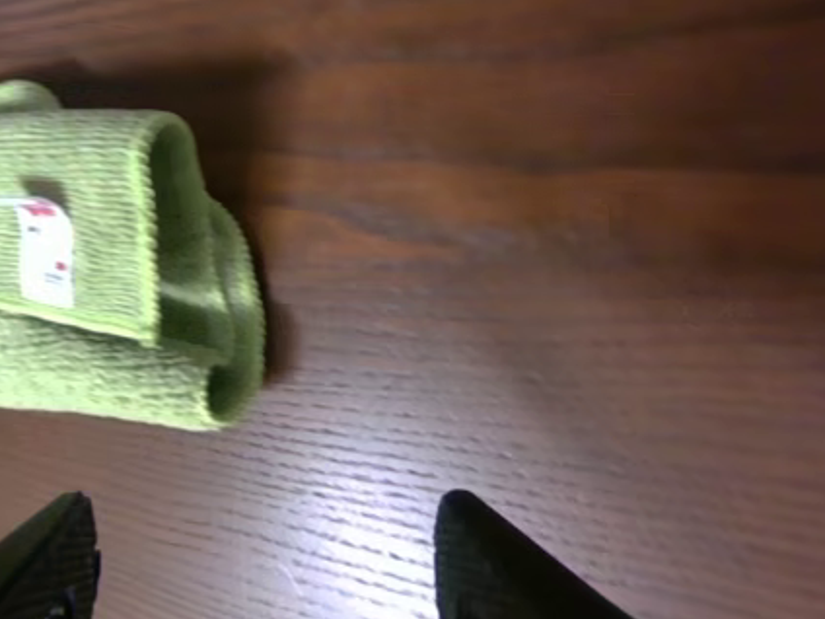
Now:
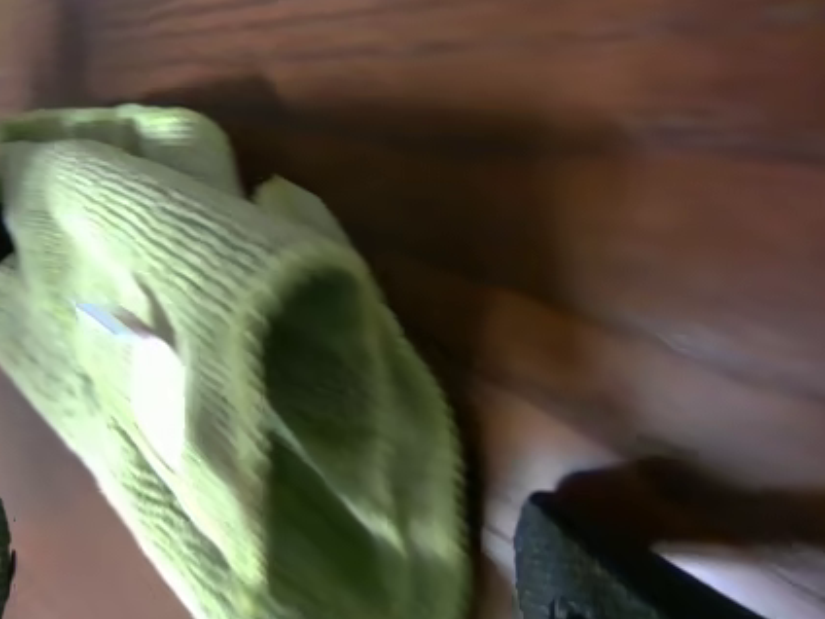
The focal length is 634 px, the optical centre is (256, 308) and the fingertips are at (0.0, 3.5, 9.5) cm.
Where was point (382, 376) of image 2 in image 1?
[204, 199]
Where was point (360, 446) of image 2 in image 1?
[196, 245]
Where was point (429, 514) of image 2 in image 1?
[239, 283]
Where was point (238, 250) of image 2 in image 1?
[122, 121]
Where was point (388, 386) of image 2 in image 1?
[207, 207]
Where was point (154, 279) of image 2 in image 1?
[53, 162]
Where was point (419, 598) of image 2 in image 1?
[238, 338]
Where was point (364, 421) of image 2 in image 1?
[196, 229]
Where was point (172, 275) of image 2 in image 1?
[77, 148]
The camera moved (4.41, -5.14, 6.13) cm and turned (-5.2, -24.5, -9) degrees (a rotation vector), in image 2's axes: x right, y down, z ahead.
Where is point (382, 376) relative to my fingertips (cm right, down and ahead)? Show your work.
Same point in image 1: (204, 199)
Lens distortion: small
Without the rotation = (204, 199) rotated by (5.2, 24.5, 9) degrees = (510, 144)
Parallax in y = 144 - 376 = -232 px
Pixels from centre = 144 - 308 = -164 px
Depth = (focal length * move down - pixels from centre * move ahead) / parallax = (634 * (-5.14) - (-164) * 6.13) / (-232) = (-3258.76 - (-1005.32)) / (-232) = -2253.44 / (-232) = 9.7 cm
Right of the camera = (x - centre x) * depth / focal length = (382 - 256) * 9.7 / 634 = 1.9 cm
Down from the camera = (y - centre y) * depth / focal length = (376 - 308) * 9.7 / 634 = 1.0 cm
From the fingertips = (right, down, depth) - fingertips = (1.9, 1.0, 9.7) - (0.0, 3.5, 9.5) = (1.9, -2.5, 0.2) cm
Would the fingertips close on that exact spot? no
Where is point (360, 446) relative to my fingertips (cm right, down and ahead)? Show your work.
Same point in image 1: (196, 245)
Lens distortion: small
Without the rotation = (196, 245) rotated by (5.2, 24.5, 9) degrees = (492, 193)
Parallax in y = 193 - 446 = -253 px
Pixels from centre = 193 - 308 = -115 px
Depth = (focal length * move down - pixels from centre * move ahead) / parallax = (634 * (-5.14) - (-115) * 6.13) / (-253) = (-3258.76 - (-704.95)) / (-253) = -2553.81 / (-253) = 10.1 cm
Right of the camera = (x - centre x) * depth / focal length = (360 - 256) * 10.1 / 634 = 1.7 cm
Down from the camera = (y - centre y) * depth / focal length = (446 - 308) * 10.1 / 634 = 2.2 cm
From the fingertips = (right, down, depth) - fingertips = (1.7, 2.2, 10.1) - (0.0, 3.5, 9.5) = (1.7, -1.3, 0.6) cm
Would the fingertips close on that exact spot? maybe
